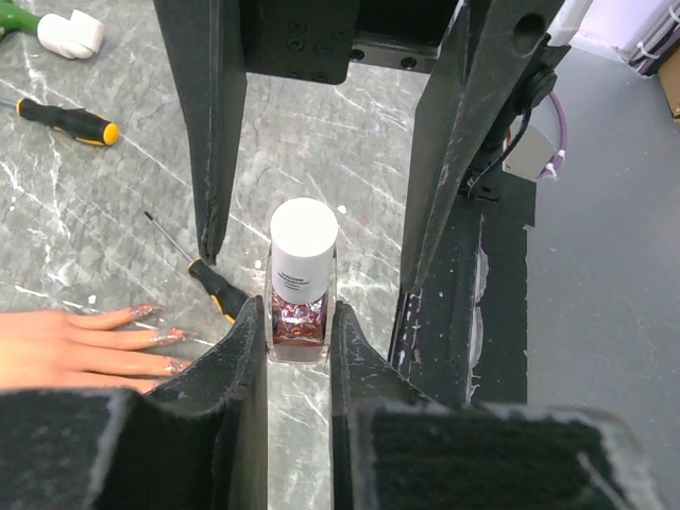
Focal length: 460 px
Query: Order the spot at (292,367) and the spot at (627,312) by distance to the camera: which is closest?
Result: The spot at (292,367)
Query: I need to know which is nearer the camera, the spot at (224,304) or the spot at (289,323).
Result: The spot at (289,323)
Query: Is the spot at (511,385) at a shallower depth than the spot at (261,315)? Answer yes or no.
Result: No
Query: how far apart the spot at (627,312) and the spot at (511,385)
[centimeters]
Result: 16.5 cm
